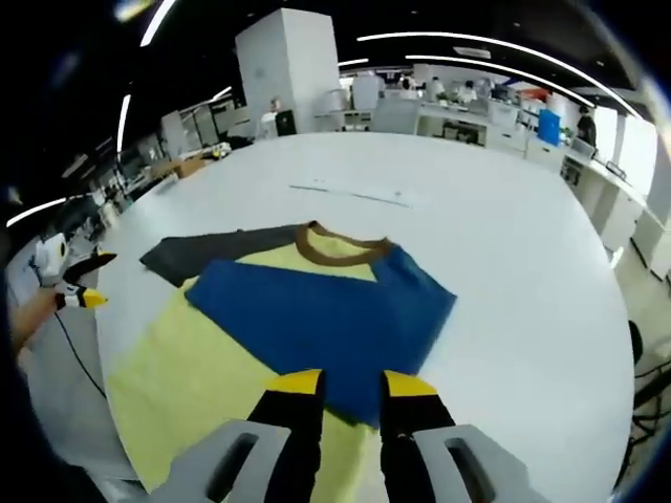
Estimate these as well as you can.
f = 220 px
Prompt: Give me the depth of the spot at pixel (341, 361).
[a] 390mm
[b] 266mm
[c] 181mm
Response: [c]

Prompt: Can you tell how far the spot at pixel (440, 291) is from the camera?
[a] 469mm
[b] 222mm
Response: [b]

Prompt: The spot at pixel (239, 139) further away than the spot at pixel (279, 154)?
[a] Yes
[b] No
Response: [a]

